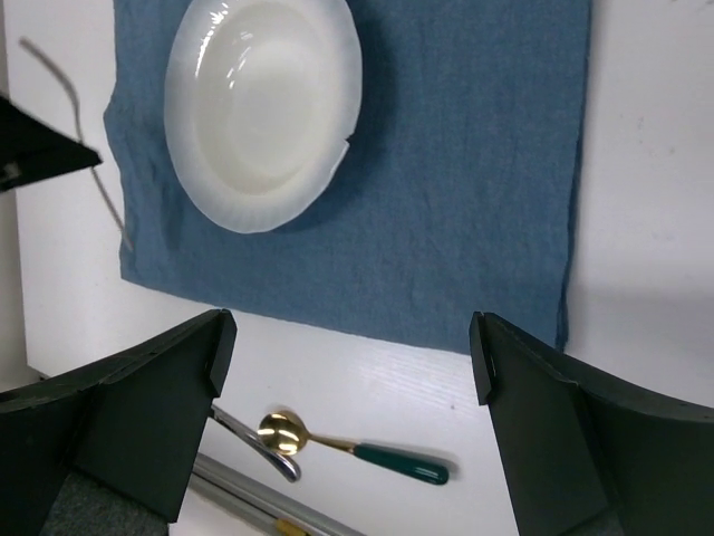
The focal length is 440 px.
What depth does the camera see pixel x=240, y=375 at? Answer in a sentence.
The estimated depth of pixel x=240, y=375 from the camera is 431 mm.
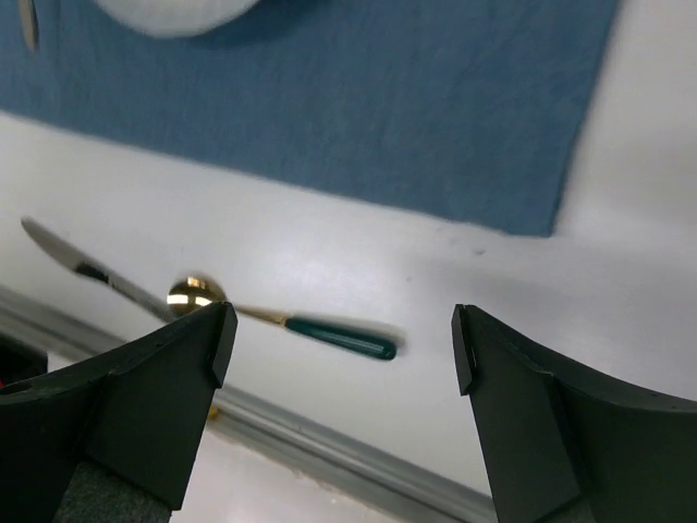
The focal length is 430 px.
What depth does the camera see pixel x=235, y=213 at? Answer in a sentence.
The estimated depth of pixel x=235, y=213 from the camera is 308 mm.
